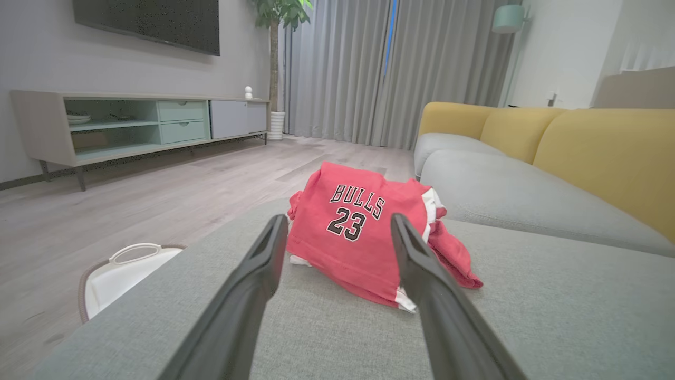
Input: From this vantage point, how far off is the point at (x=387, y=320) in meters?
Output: 0.25
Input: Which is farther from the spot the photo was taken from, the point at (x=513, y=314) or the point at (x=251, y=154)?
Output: point at (x=251, y=154)
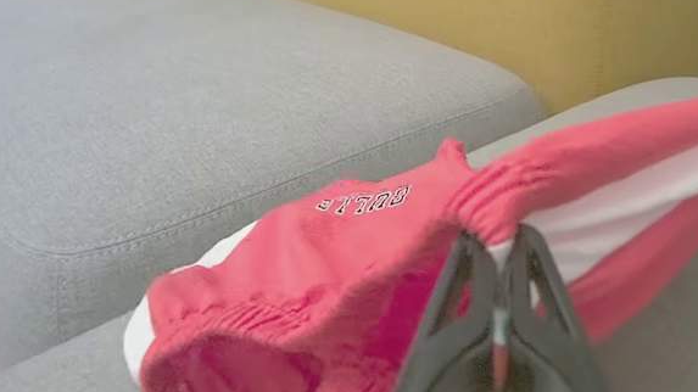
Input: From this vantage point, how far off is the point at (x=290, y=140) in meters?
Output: 0.55
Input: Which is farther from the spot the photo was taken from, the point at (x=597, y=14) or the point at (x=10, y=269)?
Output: point at (x=597, y=14)
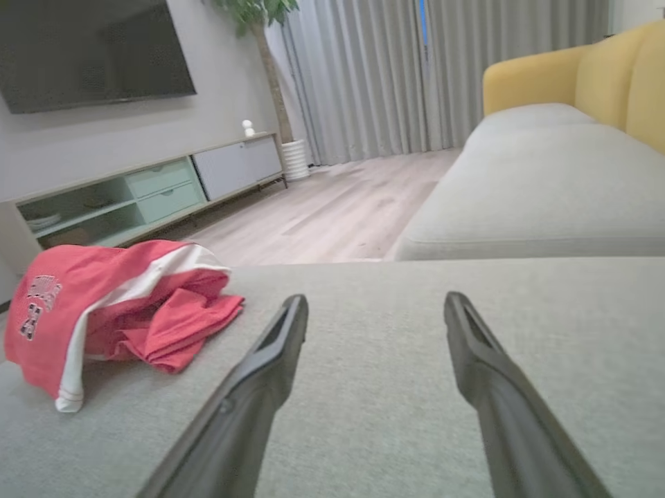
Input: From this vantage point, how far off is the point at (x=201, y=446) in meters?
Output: 0.06
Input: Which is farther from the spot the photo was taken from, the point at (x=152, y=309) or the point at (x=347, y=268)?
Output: point at (x=347, y=268)
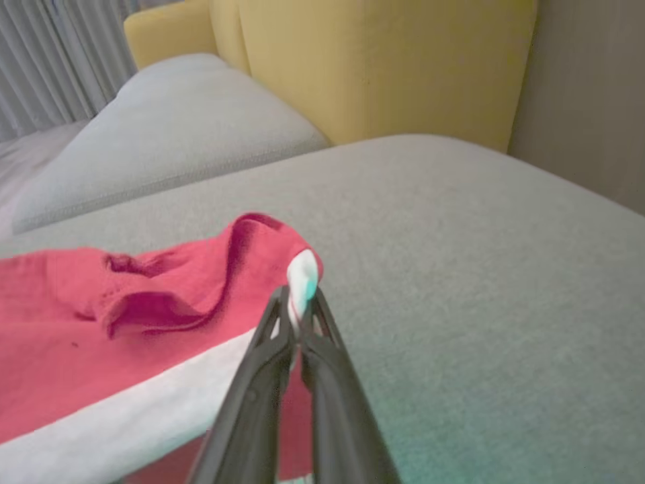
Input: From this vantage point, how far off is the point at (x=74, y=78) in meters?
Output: 2.78
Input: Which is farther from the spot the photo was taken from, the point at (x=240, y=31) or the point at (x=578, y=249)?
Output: point at (x=240, y=31)
